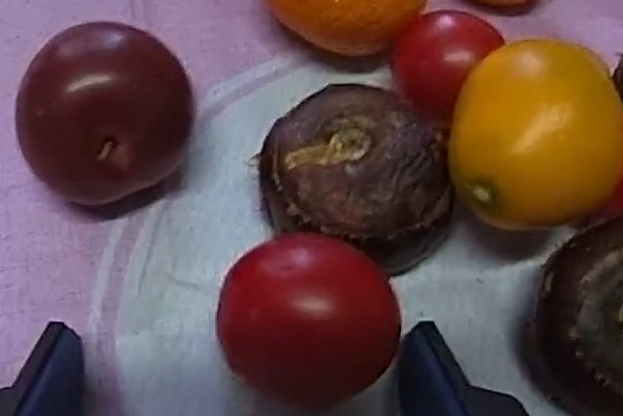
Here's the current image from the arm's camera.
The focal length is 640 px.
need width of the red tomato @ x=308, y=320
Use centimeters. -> 3.2 centimetres
